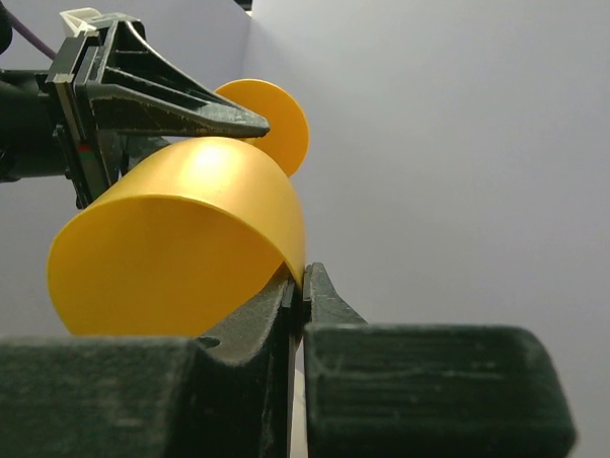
Camera-to-point (462,400) range in mm? Leave out the unit. -> 30
Camera-to-point (301,154) range in mm? Leave out the unit. -> 271
Camera-to-point (587,213) range in mm? Leave out the unit. -> 524
Camera-to-point (514,259) range in mm? Leave out the unit. -> 563
Camera-to-point (273,112) range in mm? Leave out the unit. -> 256
Camera-to-point (562,208) range in mm? Leave out the unit. -> 538
